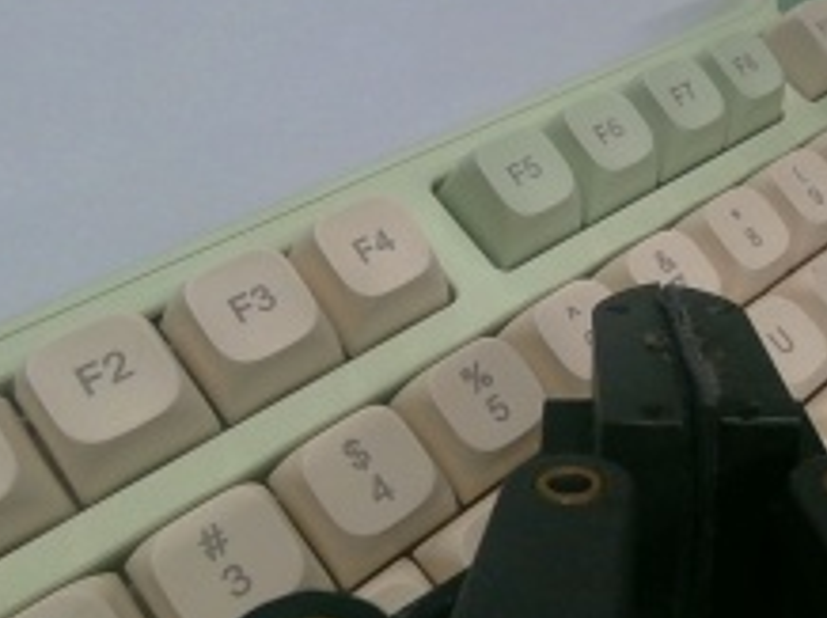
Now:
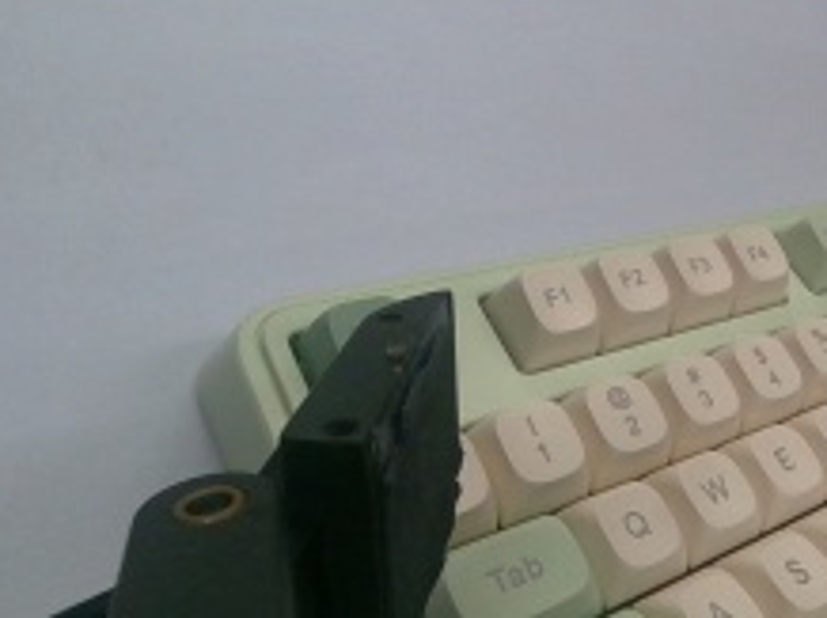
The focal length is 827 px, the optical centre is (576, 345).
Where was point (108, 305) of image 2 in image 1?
out of view
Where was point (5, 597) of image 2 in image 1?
out of view
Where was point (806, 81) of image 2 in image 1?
out of view
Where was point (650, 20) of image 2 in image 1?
out of view
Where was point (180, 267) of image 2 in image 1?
out of view
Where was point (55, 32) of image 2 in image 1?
out of view
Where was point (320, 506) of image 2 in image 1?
on the gripper
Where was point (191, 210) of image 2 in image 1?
out of view
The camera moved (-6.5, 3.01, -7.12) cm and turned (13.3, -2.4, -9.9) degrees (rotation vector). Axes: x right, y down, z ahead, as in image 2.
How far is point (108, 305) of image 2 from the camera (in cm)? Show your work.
In image 1: out of view, so can't triangulate
Estimated depth ≈ 17.2 cm
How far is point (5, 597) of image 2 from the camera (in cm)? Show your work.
In image 1: out of view, so can't triangulate
Estimated depth ≈ 12.9 cm
